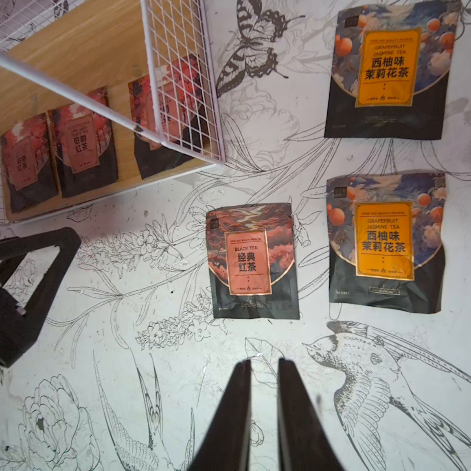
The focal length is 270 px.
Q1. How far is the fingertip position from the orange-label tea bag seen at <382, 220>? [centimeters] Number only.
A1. 14.0

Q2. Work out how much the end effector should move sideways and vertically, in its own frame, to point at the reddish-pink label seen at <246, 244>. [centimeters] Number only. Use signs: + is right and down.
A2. (-1.5, 3.2)

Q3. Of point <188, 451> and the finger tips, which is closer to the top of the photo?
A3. the finger tips

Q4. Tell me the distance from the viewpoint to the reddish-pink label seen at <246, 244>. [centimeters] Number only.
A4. 23.2

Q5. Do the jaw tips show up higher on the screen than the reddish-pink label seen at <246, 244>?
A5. no

